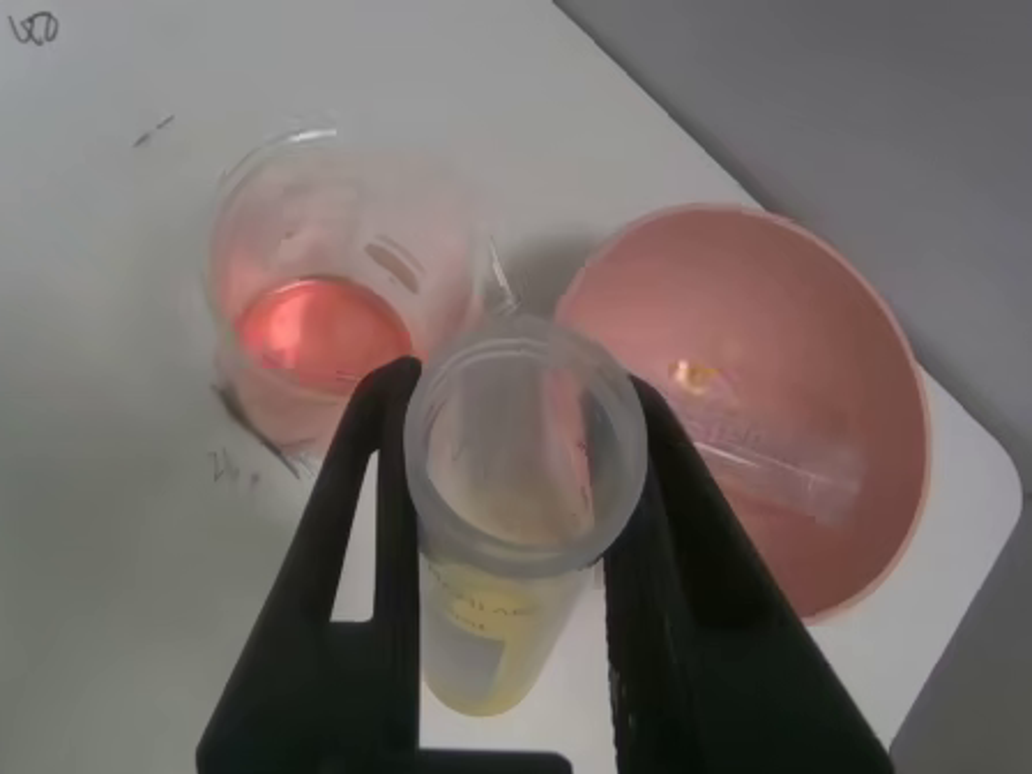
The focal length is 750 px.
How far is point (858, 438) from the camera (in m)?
0.289
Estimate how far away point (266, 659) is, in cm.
7.4
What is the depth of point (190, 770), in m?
0.257
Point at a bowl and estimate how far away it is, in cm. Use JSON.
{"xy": [726, 302], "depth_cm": 30.6}
